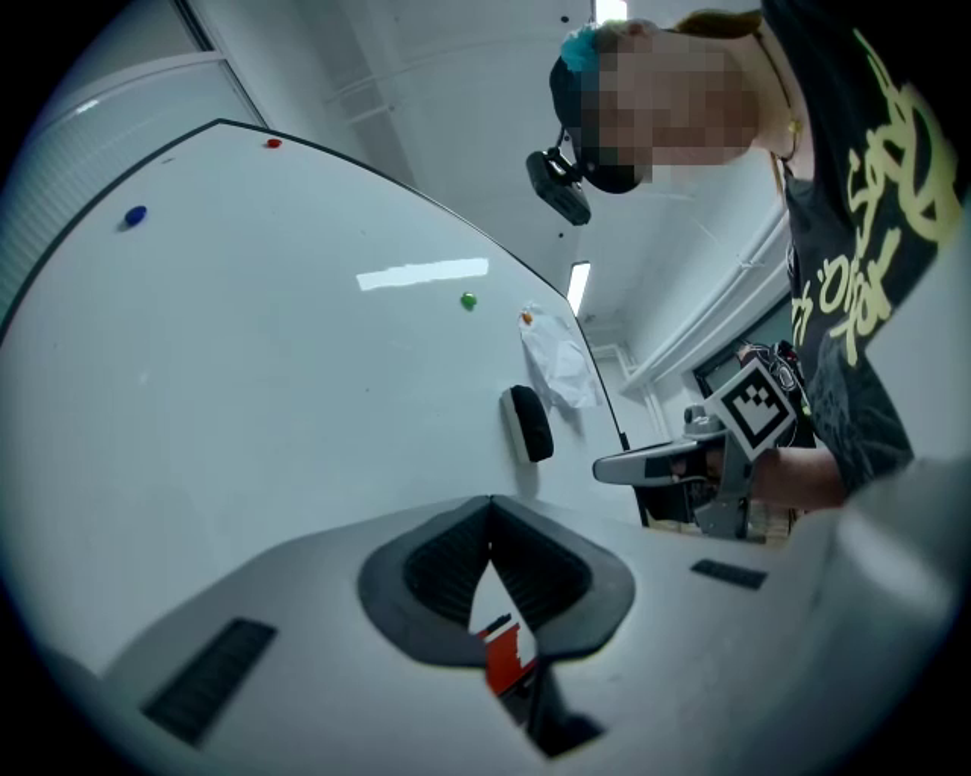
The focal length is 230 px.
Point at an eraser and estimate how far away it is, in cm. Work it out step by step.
Pixel: (530, 425)
Edge pixels: (514, 385), (539, 462)
Size in pixels = sqrt((539 - 514)^2 + (462 - 385)^2) = 81 px
Real size: about 11.0 cm
Depth = focal length * real size / size in pixels = 230 * 11.0 / 81 = 31.2 cm
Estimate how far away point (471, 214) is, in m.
1.933
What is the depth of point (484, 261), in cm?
50.1
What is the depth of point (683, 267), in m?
1.992
